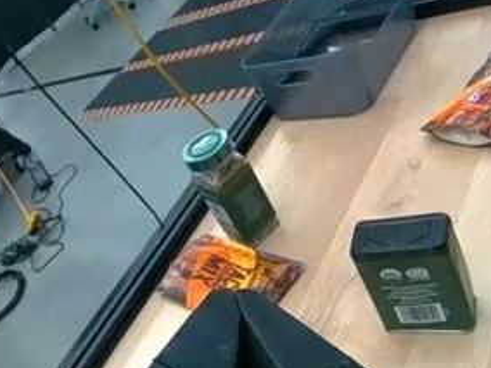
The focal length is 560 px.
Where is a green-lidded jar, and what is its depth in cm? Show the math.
Location: (232, 192)
Edges: (198, 135), (261, 239)
Span in the image = sqrt((261 - 198)**2 + (239 - 135)**2) = 122 px
True span ~ 11.3 cm
Depth = focal length * true span / span in the image = 560 * 11.3 / 122 = 51.9 cm
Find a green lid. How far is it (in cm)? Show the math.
Location: (210, 149)
Edges: (183, 160), (228, 142)
Span in the image = sqrt((228 - 183)**2 + (160 - 142)**2) = 48 px
True span ~ 4.1 cm
Depth = focal length * true span / span in the image = 560 * 4.1 / 48 = 47.8 cm
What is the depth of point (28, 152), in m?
3.49
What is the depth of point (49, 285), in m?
2.38
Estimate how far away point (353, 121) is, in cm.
59.4
